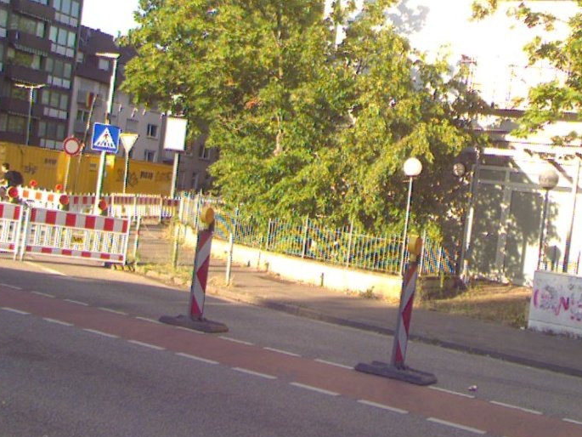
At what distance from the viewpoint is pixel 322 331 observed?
40.0ft

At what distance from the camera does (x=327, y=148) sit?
61.9ft

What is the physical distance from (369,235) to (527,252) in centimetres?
385

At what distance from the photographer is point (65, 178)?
47729mm

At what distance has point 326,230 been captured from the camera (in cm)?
1842

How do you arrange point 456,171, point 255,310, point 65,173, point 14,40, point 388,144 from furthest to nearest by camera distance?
point 14,40, point 65,173, point 456,171, point 388,144, point 255,310

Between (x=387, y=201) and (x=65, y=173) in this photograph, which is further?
(x=65, y=173)

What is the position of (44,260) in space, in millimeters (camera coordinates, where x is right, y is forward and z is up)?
(-5010, 17403, -828)

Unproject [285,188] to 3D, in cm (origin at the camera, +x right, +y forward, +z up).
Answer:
(-8, 1869, 65)

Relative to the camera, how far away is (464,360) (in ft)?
36.5

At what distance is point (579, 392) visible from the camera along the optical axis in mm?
9693

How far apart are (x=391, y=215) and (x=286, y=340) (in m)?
7.68

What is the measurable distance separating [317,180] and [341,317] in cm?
493

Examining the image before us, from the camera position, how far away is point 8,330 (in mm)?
8791

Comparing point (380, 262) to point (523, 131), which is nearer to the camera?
point (523, 131)

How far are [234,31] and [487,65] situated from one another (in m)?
6.92

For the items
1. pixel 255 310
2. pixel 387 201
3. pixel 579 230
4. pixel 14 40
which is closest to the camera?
pixel 255 310

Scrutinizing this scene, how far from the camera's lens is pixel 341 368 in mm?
9118

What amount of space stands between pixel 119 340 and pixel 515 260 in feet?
43.4

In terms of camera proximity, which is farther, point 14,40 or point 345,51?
point 14,40

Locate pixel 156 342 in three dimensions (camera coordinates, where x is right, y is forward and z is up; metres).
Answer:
(-1.44, 9.19, -1.29)

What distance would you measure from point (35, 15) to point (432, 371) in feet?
236

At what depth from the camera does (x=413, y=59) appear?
21.7 m
